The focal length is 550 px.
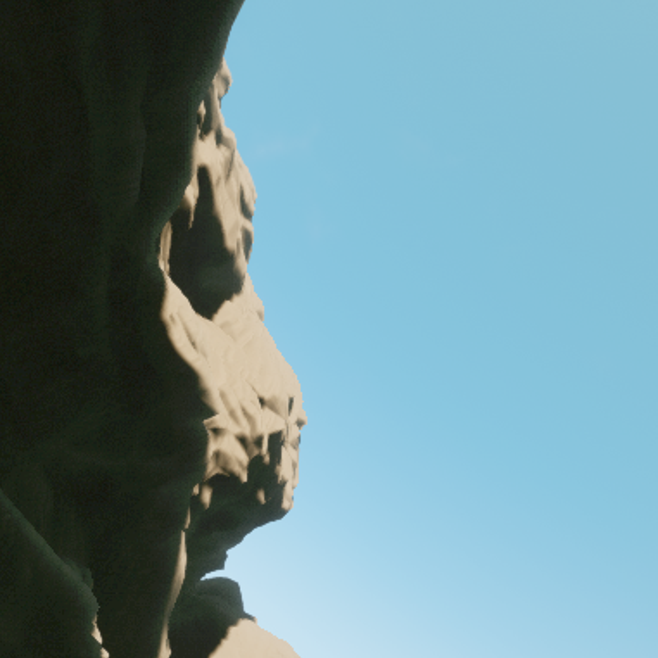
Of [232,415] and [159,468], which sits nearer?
[159,468]

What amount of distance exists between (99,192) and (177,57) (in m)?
5.65

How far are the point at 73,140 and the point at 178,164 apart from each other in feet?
26.6

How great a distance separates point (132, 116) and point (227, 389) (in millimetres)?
26717

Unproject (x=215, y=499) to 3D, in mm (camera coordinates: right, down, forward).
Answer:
(-9557, 13903, 43849)

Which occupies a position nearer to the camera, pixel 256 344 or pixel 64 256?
pixel 64 256

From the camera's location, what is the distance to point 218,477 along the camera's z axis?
40.1 meters

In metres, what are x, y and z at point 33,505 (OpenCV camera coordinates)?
(-11.86, 7.02, 20.75)

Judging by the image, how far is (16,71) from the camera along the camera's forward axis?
15.4m

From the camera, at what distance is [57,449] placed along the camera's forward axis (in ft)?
81.5

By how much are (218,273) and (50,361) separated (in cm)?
3498

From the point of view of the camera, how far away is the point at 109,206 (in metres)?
20.3

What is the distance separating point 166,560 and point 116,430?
447 inches

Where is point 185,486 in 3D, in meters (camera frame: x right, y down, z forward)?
(-8.76, 9.39, 32.04)

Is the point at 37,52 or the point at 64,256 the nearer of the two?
the point at 37,52

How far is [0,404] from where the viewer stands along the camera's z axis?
63.2 ft

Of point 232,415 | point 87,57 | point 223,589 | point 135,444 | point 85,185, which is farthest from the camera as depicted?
point 223,589

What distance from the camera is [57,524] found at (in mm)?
23072

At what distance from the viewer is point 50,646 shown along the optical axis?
57.9 feet

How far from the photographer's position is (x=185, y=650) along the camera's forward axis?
4151 cm

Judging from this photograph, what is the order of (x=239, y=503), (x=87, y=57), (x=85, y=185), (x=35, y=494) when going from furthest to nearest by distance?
1. (x=239, y=503)
2. (x=35, y=494)
3. (x=85, y=185)
4. (x=87, y=57)

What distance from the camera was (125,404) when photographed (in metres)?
25.9

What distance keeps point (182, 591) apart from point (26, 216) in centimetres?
4077
